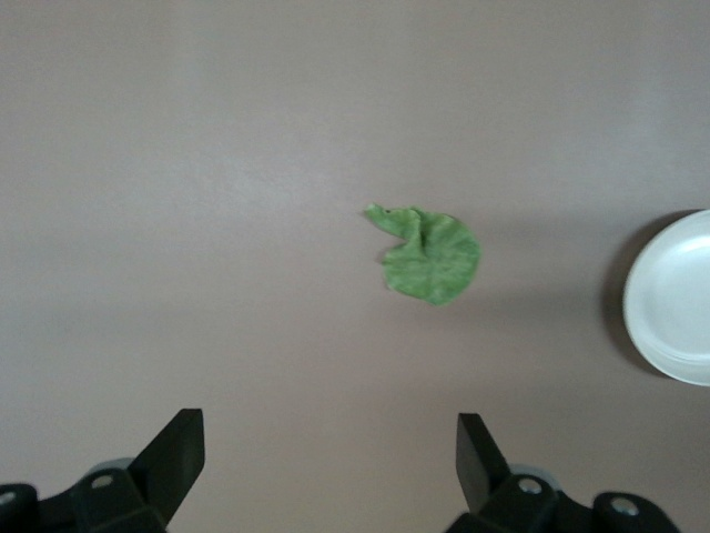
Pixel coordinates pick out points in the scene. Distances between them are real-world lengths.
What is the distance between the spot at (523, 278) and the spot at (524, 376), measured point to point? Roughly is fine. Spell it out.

Twelve centimetres.

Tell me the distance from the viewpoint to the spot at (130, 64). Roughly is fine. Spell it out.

Fifty centimetres.

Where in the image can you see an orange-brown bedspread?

Orange-brown bedspread not visible.

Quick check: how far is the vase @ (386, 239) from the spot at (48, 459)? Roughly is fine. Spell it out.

No vase in view.

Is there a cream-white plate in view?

Yes.

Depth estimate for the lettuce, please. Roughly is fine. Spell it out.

Fifty centimetres.

